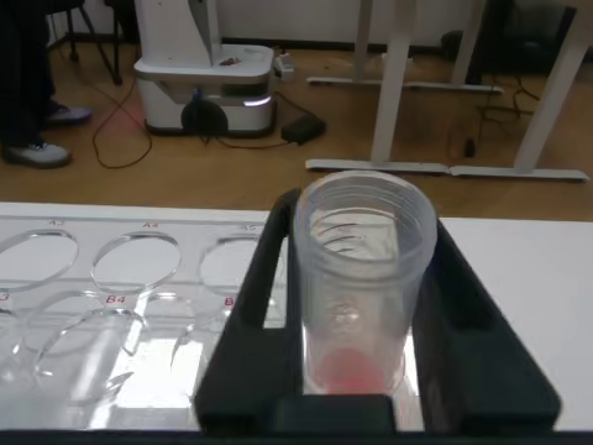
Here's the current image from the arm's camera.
Of the surface at (180,346) and the surface at (66,45), the more distant from the viewpoint is the surface at (66,45).
In this image, the depth of the surface at (556,197) is roughly 5 feet.
Of the surface at (556,177) and the surface at (135,98), the camera is closer to the surface at (556,177).
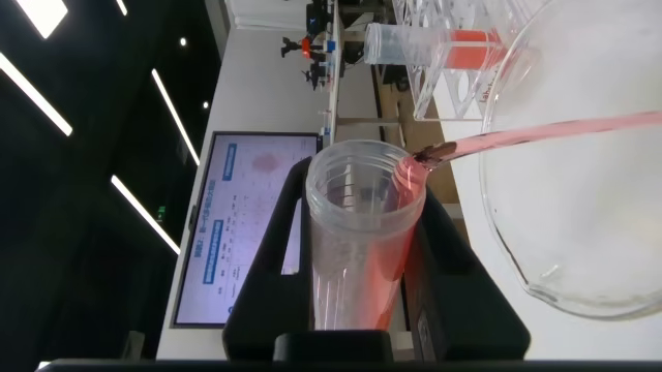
Of the surface at (349,39) and the surface at (120,121), the more distant from the viewpoint is the surface at (120,121).
In this image, the depth of the surface at (279,173) is roughly 11 feet.
Of the surface at (77,100) and the surface at (125,239), the camera is closer to the surface at (77,100).
